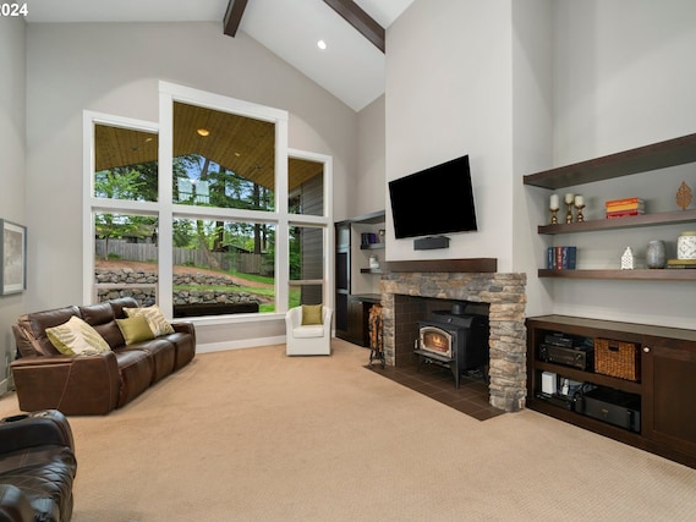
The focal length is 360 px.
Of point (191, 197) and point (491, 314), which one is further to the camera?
point (191, 197)

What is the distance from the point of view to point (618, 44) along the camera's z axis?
11.0 ft

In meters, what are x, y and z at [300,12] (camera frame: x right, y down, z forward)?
(-0.74, -3.88, 5.71)

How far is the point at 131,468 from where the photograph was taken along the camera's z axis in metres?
2.62

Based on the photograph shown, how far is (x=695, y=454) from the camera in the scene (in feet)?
7.98

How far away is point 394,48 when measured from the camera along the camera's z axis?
5.23 meters

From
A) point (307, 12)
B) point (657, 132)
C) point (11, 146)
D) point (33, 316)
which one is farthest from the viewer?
point (307, 12)

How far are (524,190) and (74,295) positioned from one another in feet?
19.6

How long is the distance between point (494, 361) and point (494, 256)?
1.08 m

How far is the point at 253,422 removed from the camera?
11.0ft

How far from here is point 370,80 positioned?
257 inches

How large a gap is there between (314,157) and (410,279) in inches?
137

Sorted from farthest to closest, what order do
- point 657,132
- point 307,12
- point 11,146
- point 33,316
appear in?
point 307,12 > point 11,146 > point 33,316 > point 657,132

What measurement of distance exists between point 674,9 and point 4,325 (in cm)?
745

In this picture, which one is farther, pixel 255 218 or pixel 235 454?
pixel 255 218

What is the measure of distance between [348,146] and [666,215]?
5.61 meters

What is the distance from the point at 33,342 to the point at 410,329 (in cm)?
426

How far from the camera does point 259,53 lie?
658cm

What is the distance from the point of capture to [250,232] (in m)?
6.66

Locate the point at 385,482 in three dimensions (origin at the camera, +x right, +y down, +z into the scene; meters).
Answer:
(0.25, 1.46, 2.38)

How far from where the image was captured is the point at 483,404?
366cm

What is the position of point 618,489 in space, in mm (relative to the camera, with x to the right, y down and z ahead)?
(1717, 1452, 2230)

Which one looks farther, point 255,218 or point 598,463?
point 255,218
